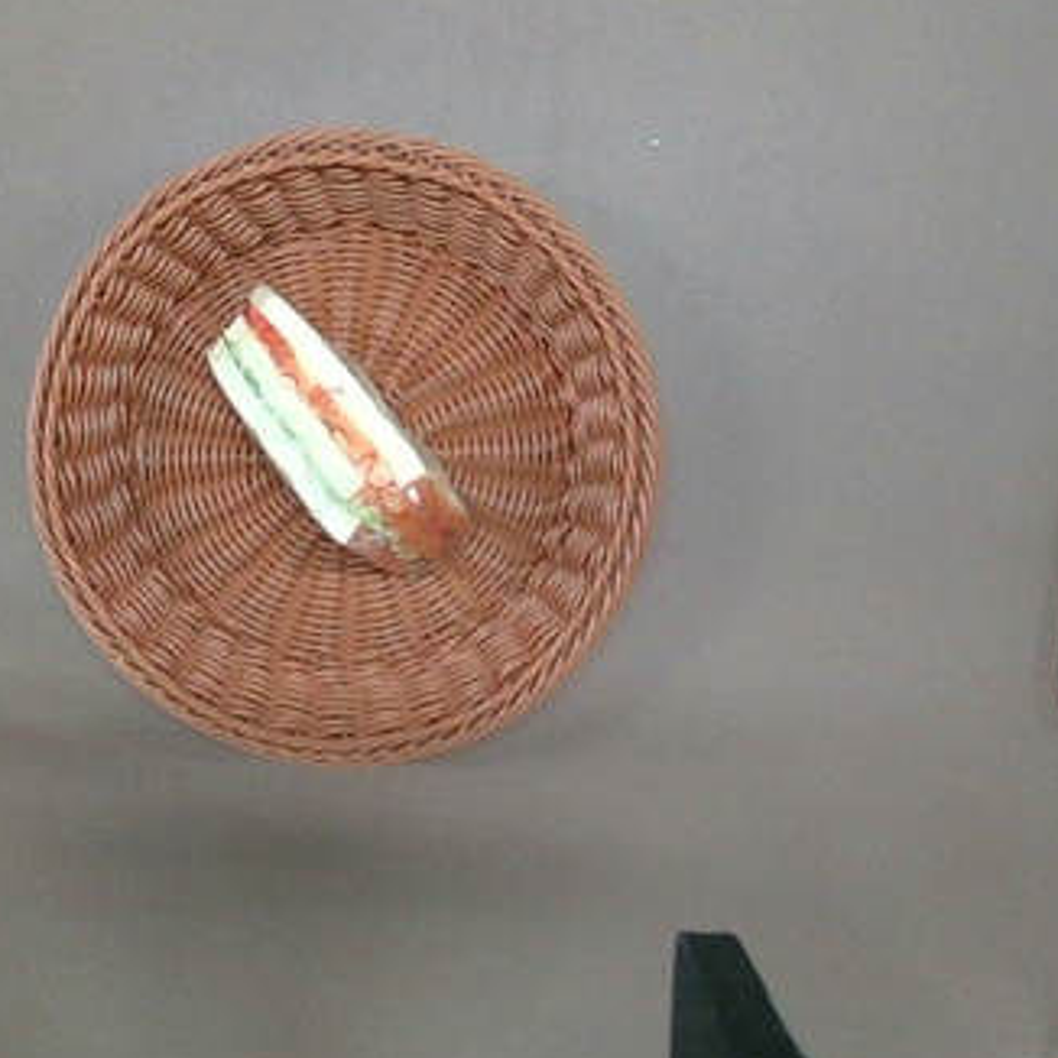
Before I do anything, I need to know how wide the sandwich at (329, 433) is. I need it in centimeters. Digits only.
5
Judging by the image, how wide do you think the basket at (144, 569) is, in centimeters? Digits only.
29
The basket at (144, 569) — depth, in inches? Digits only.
25
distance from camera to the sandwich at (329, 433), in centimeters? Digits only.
53
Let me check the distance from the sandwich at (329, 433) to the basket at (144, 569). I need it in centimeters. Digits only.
15
